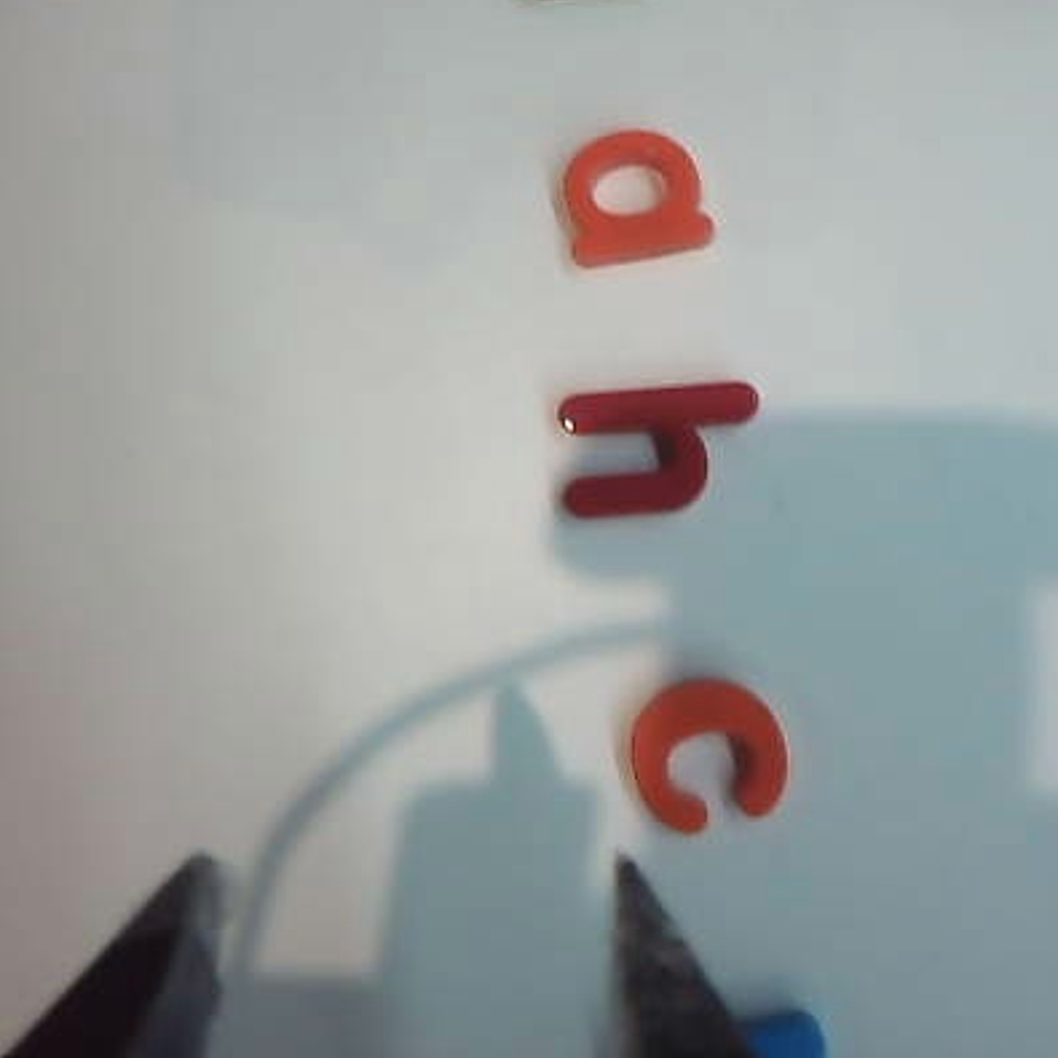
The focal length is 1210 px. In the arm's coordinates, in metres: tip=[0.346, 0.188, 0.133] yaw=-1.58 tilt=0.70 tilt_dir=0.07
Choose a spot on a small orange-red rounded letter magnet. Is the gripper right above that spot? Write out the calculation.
Small orange-red rounded letter magnet: pixel (676, 226)
Where the gripper would land: (520, 733)
Gap right in the picture: about 0.024 m
Gap up in the picture: about 0.082 m
Picture right, in the arm's axes = (cos(yaw), sin(yaw)) = (cos(-1.58), sin(-1.58)) = (-0.009, -1.000)
Picture up, in the arm's axes = (-sin(yaw), cos(yaw)) = (1.000, -0.009)
Move = gap right * picture right + gap up * picture up = 0.024 * (-0.009, -1.000) + 0.082 * (1.000, -0.009) = (0.082, -0.025) m
New position = tip + move = (0.346, 0.188) + (0.082, -0.025) = (0.428, 0.163) m
Length of the move = sqrt(0.082^2 + (-0.025)^2) = 0.086 m
Lined up (within 0.02 m)? 0.086 >= 0.02, so no
